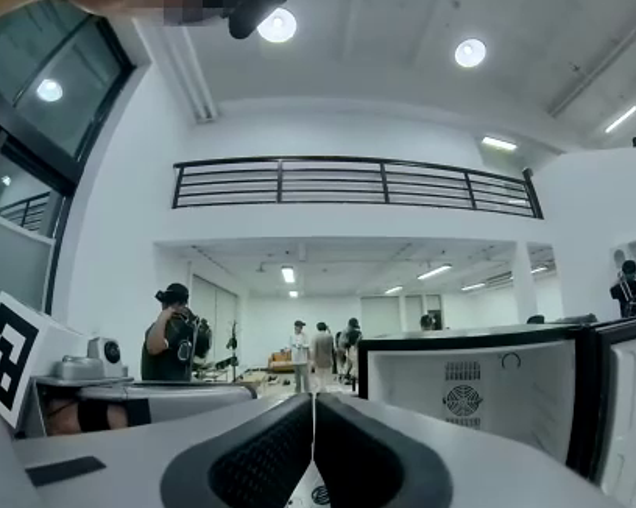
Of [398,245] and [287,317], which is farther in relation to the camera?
[287,317]

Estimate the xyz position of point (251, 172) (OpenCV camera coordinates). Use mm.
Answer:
(-964, -1217, 3346)

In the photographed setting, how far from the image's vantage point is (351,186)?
335.6 centimetres

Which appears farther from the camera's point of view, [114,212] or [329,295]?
[329,295]

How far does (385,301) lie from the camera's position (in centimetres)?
521.6

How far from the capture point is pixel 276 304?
5295 mm

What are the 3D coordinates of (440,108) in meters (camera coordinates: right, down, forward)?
(2.129, -2.602, 3.604)

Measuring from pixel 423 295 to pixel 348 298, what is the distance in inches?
69.44

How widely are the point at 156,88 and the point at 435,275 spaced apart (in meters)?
5.842

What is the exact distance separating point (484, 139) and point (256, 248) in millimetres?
4752

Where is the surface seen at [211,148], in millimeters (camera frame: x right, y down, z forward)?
(-1679, -1706, 3451)

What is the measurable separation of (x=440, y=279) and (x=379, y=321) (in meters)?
1.674

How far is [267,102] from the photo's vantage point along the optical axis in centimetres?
355.4

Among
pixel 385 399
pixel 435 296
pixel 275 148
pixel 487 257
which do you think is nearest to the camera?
pixel 385 399

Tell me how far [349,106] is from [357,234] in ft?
7.663

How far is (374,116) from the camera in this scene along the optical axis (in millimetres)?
3765

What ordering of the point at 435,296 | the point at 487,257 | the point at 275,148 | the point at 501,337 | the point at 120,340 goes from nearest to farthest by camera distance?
the point at 501,337 < the point at 120,340 < the point at 275,148 < the point at 487,257 < the point at 435,296

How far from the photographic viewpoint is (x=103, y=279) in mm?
1893

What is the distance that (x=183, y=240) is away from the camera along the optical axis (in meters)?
2.960

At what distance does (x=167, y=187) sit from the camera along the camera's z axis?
3098mm

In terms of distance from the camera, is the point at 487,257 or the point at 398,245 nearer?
the point at 398,245

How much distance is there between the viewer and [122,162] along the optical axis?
2111 mm

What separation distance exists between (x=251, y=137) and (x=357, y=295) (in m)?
3.883
